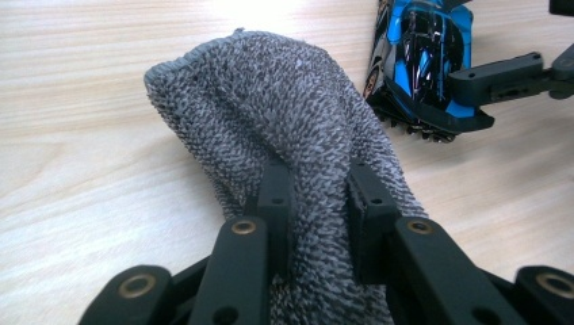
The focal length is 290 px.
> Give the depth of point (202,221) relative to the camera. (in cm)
14.3 cm
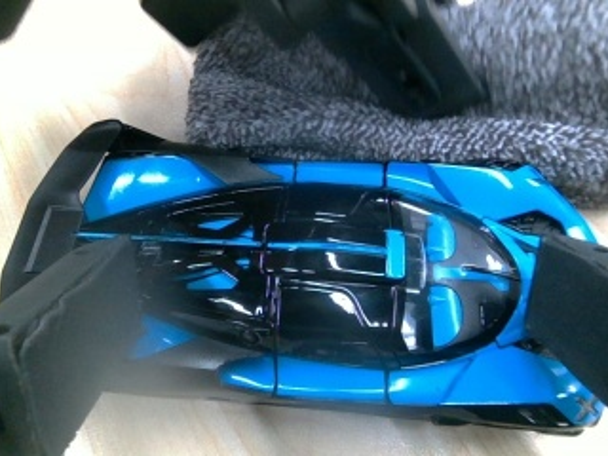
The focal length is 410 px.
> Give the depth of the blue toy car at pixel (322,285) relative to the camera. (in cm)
9.0 cm
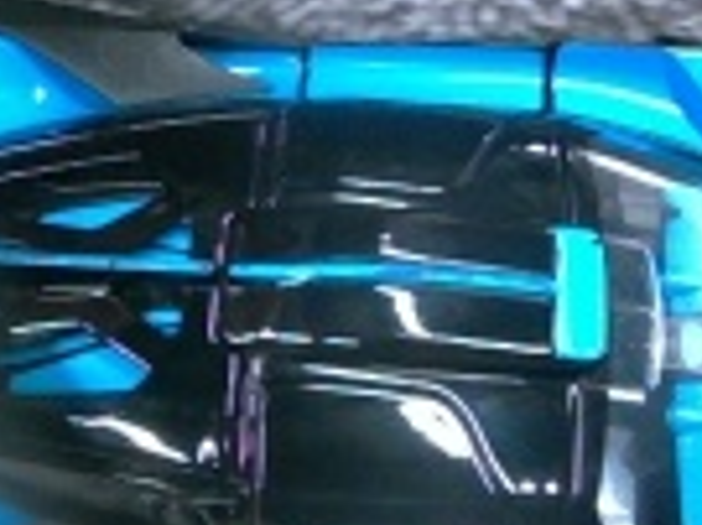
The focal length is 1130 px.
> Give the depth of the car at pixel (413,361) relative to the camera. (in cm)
9.1 cm
